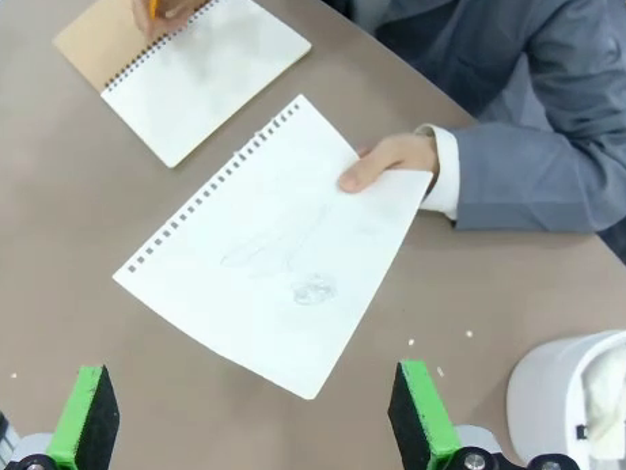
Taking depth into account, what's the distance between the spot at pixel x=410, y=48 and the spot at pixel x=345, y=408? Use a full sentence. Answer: The spot at pixel x=410, y=48 and the spot at pixel x=345, y=408 sit about 410 mm from each other.
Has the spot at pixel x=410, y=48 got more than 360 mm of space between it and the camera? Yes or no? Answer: Yes
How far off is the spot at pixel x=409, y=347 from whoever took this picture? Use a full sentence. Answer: The range from the camera to the spot at pixel x=409, y=347 is 451 mm.
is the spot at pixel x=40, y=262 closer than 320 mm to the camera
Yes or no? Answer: No
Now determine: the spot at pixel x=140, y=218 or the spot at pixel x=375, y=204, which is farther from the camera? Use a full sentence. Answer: Seen from the camera, of the spot at pixel x=140, y=218 and the spot at pixel x=375, y=204 the further one is the spot at pixel x=140, y=218.
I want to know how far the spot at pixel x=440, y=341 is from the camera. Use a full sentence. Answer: From the lens, the spot at pixel x=440, y=341 is about 451 mm away.
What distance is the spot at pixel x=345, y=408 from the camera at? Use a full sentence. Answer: The distance between the lens and the spot at pixel x=345, y=408 is 440 mm.
